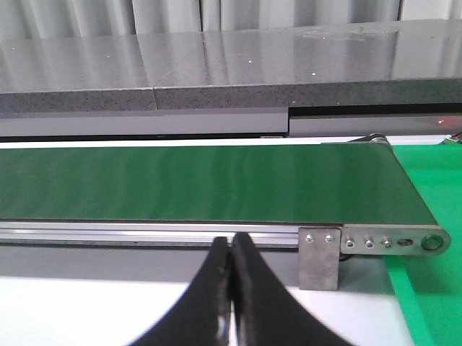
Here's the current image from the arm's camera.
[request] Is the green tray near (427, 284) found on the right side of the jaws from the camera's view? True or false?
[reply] true
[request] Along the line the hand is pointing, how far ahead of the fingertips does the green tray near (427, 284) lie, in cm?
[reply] 16.2 cm
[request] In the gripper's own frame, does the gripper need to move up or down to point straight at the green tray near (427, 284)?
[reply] down
